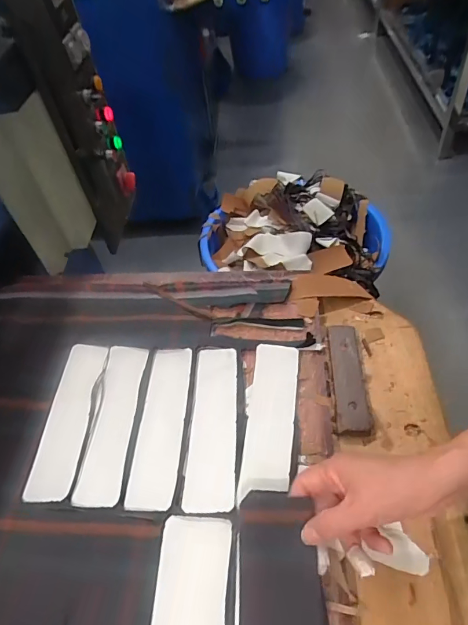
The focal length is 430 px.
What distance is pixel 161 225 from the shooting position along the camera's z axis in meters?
1.94

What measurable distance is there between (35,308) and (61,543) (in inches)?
12.65

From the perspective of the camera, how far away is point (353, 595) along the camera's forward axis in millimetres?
414

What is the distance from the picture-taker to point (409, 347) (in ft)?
1.93

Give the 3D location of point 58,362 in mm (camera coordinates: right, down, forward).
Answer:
(-241, 69, 586)

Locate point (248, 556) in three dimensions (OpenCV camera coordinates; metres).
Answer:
(0.013, 0.230, 0.402)

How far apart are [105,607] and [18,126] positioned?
0.64m

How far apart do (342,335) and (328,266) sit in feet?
1.90

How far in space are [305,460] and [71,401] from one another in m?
0.30

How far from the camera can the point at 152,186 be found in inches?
68.07

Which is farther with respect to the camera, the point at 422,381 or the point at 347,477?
the point at 422,381

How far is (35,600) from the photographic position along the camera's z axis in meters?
0.39

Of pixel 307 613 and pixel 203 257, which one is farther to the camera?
pixel 203 257

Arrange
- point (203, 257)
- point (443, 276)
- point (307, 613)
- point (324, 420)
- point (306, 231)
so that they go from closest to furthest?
point (307, 613) < point (324, 420) < point (306, 231) < point (203, 257) < point (443, 276)

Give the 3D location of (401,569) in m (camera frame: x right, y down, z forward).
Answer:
(0.167, 0.255, 0.424)

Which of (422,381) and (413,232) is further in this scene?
(413,232)

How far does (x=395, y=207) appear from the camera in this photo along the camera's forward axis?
6.099ft

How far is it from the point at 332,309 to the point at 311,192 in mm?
734

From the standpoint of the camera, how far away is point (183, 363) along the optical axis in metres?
0.55

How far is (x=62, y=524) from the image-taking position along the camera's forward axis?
0.44 metres

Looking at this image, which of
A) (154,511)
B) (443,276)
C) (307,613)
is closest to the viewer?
(307,613)

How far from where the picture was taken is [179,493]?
45.8 cm

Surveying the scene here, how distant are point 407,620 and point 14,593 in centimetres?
36.6
